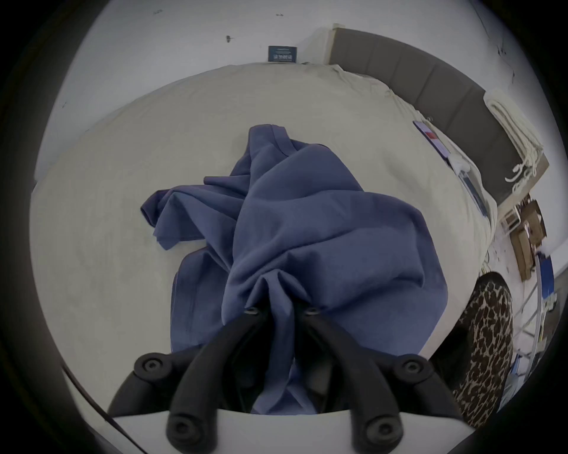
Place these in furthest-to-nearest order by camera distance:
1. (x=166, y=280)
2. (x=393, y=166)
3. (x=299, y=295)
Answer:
(x=393, y=166) > (x=166, y=280) > (x=299, y=295)

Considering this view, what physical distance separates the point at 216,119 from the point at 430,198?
41.2 centimetres

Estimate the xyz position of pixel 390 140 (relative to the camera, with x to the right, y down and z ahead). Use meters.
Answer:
(0.226, -0.186, 0.279)

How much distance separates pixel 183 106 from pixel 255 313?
1.451 ft

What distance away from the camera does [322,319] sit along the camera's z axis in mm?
77

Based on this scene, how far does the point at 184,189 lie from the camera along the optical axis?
12.9 cm

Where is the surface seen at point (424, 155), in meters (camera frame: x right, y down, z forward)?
(0.335, -0.172, 0.283)

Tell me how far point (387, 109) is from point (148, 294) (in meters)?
0.662

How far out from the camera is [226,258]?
0.412 ft

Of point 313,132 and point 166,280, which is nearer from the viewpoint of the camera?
point 166,280

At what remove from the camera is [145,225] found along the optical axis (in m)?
0.149

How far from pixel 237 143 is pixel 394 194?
0.795ft

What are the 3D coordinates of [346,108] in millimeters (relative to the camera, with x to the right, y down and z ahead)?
(148, -284, 317)

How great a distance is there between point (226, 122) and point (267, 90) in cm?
19.6

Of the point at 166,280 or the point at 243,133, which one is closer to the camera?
the point at 166,280

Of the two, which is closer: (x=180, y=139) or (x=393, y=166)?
(x=180, y=139)

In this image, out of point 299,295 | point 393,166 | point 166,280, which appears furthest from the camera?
point 393,166

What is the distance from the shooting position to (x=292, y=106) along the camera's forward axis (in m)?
0.288

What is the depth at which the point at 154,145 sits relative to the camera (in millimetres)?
208

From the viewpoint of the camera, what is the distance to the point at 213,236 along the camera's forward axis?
0.125 metres

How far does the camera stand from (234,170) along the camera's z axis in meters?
0.186

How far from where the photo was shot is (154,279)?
12.7 cm

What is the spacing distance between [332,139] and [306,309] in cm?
26.0
